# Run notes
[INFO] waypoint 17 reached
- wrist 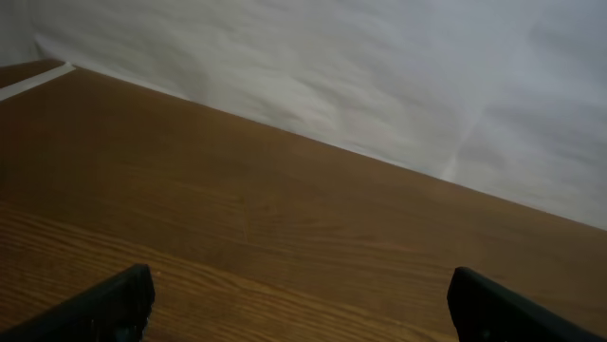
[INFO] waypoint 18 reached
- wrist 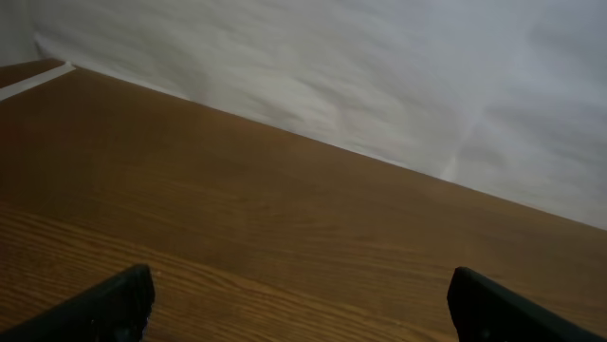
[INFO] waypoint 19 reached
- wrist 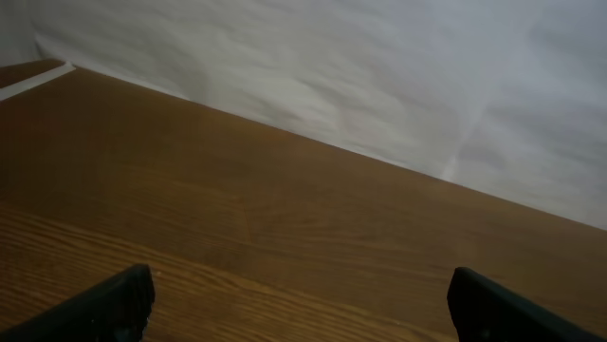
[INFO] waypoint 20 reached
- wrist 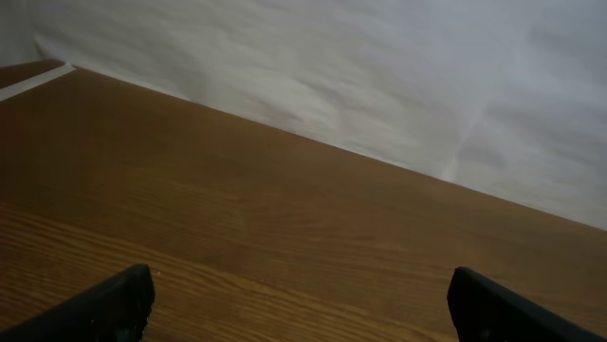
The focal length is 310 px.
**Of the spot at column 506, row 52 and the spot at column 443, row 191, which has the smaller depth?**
spot at column 506, row 52

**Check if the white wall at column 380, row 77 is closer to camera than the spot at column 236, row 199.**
no

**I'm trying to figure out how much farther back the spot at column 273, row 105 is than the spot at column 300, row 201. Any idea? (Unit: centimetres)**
18.1

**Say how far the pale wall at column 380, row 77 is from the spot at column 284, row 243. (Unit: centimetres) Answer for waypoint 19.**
37.6

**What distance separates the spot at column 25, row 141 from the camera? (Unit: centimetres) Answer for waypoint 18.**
39.3

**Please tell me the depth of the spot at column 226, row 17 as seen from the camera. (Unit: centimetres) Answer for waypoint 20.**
55.3

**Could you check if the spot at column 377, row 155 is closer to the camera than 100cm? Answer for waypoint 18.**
yes

